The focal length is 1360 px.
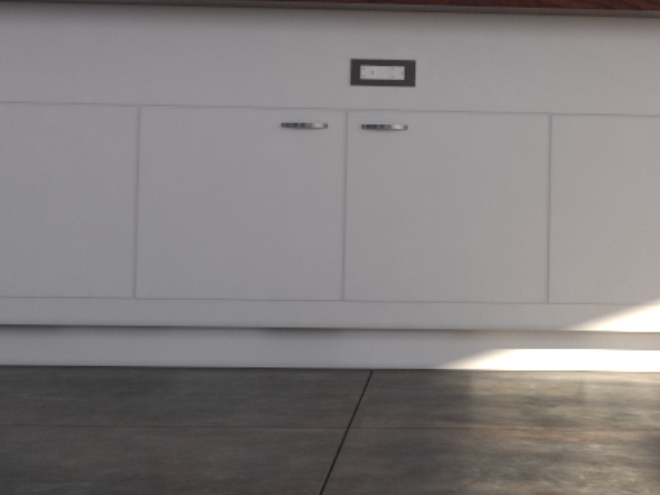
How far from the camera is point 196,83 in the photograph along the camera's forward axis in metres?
3.48

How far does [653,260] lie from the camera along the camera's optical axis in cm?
340

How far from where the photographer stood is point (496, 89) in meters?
3.43

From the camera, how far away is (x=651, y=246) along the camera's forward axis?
11.2 ft

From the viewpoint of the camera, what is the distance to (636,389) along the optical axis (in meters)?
3.09

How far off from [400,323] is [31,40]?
1.16 meters

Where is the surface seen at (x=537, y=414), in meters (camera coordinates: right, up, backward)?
(0.41, -0.33, -2.71)

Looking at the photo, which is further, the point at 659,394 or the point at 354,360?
the point at 354,360

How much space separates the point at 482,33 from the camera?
3.43 metres

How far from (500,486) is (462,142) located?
1575mm

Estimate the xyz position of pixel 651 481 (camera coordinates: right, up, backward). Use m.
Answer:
(0.48, -0.35, -2.01)

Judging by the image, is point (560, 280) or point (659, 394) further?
point (560, 280)

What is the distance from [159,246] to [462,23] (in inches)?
37.2

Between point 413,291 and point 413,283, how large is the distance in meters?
0.02

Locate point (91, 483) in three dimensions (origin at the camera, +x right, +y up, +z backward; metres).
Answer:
(-0.34, -0.34, -2.05)

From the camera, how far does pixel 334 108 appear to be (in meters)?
3.46

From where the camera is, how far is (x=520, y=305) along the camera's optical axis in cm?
344

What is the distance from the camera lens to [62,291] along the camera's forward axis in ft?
11.6

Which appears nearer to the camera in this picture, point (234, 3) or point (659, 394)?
point (659, 394)

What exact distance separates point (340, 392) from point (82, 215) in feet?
2.91

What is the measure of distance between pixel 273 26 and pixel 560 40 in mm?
729
